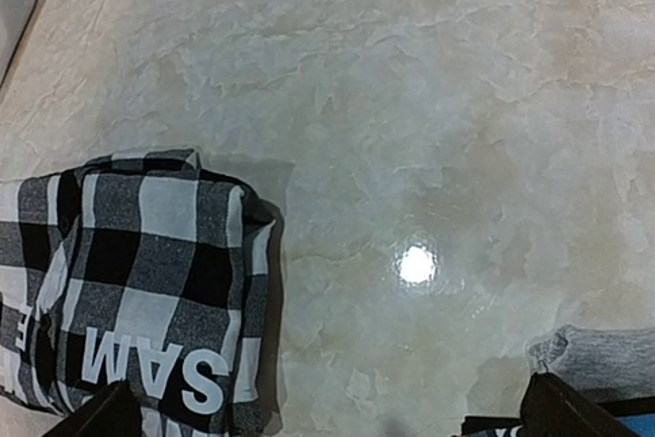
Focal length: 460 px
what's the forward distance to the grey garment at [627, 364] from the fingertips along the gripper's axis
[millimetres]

Still 56 millimeters.

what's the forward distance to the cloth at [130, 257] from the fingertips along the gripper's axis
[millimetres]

Still 164 millimeters.

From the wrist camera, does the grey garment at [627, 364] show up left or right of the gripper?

Hmm, right.

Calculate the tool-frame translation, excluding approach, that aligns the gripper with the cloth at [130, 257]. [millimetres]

Go 125 millimeters left and 75 millimeters down.

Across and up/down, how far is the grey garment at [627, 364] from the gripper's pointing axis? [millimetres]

Go 140 millimeters right and 67 millimeters down.

